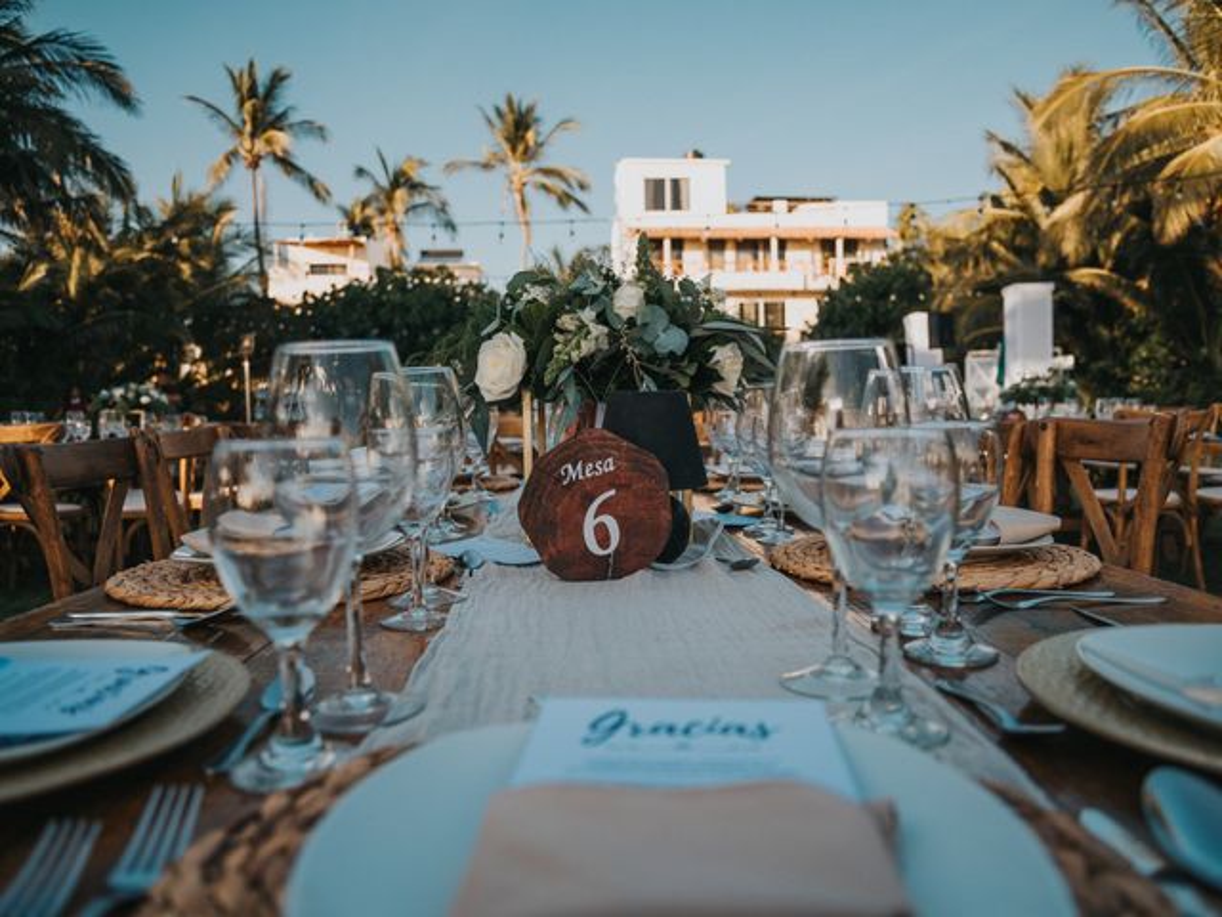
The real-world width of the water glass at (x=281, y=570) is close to 7.4 cm.
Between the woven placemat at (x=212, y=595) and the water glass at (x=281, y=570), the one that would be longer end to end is the woven placemat.
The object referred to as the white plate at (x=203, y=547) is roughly 21.0 cm long.
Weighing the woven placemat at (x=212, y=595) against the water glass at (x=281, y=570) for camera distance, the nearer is the water glass.
